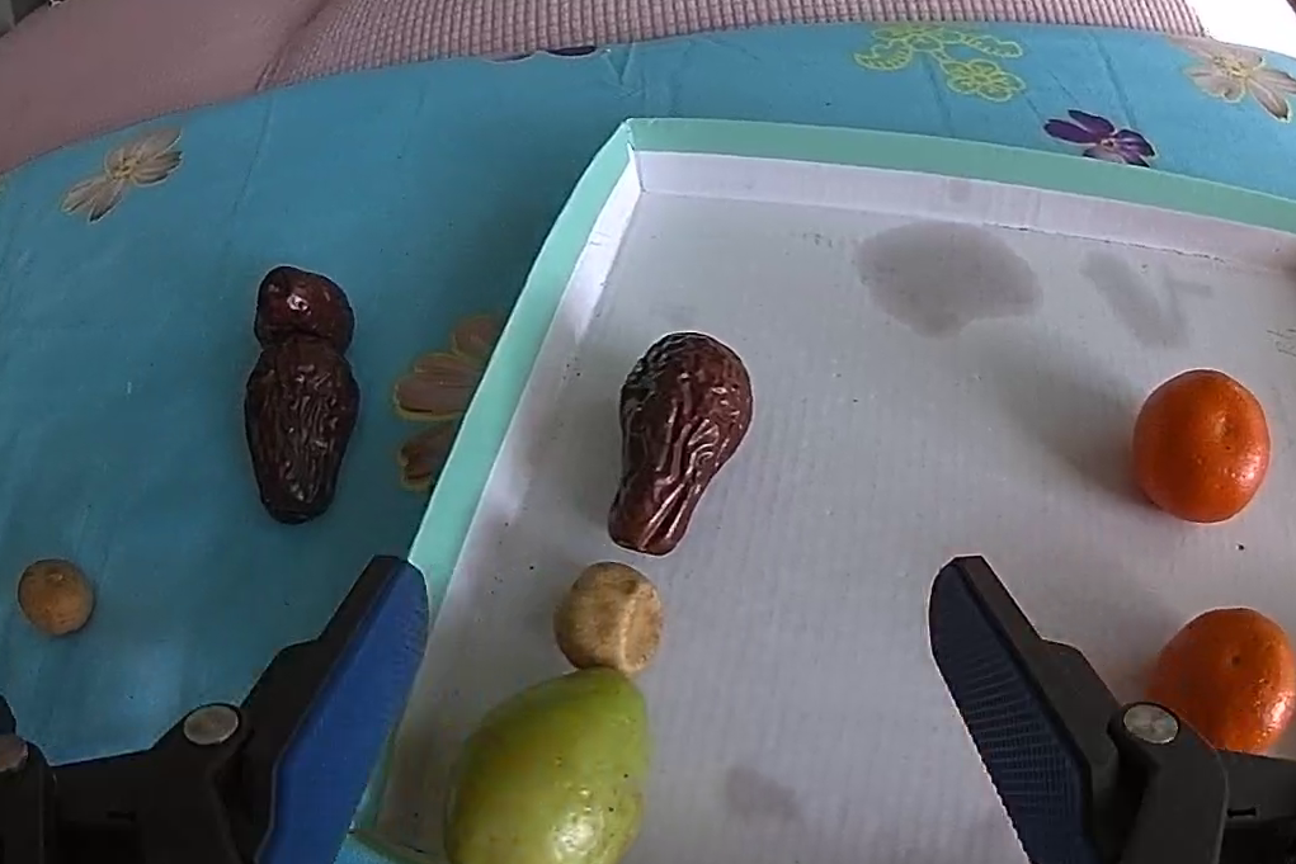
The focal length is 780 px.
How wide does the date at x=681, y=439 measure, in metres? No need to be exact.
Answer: 0.03 m
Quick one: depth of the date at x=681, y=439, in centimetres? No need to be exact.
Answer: 18 cm
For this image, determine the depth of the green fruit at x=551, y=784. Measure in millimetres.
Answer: 125 mm
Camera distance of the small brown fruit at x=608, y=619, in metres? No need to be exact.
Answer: 0.16 m
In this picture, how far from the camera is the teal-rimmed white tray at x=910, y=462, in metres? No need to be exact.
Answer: 0.20 m
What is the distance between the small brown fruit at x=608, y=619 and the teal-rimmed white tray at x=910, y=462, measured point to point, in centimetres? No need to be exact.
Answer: 9 cm
